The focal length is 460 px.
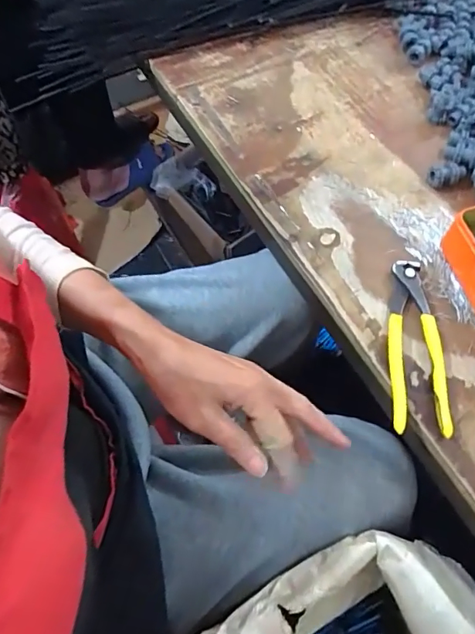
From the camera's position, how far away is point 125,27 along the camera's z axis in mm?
619

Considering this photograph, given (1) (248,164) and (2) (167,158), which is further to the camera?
(2) (167,158)

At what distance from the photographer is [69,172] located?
129.4 cm

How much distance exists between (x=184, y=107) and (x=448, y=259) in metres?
0.36

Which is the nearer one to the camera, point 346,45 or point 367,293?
point 367,293

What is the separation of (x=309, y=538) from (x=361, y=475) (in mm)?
73

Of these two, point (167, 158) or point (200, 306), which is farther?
point (167, 158)

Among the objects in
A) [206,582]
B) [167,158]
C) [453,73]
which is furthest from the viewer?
[167,158]

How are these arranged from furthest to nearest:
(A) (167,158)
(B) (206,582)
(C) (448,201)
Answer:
(A) (167,158)
(C) (448,201)
(B) (206,582)

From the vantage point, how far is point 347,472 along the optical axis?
43.3 cm

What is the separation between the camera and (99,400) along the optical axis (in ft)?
1.65

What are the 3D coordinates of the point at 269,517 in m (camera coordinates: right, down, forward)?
(0.030, 0.182, 0.433)

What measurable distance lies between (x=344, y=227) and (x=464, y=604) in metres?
0.35

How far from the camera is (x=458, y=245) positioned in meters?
0.45

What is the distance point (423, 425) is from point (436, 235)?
20.3 centimetres

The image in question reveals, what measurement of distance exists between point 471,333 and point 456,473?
0.13 m

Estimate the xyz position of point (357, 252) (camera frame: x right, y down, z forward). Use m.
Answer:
(0.127, -0.068, 0.478)

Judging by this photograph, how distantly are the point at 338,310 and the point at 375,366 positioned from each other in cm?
6.3

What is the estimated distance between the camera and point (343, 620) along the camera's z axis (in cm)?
59.2

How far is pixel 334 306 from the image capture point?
0.45m

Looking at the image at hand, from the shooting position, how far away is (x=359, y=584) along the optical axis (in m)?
0.44

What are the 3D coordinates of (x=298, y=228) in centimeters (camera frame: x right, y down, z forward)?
(6.5, -9.4, 48.1)

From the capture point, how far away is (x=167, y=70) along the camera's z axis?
0.59 metres
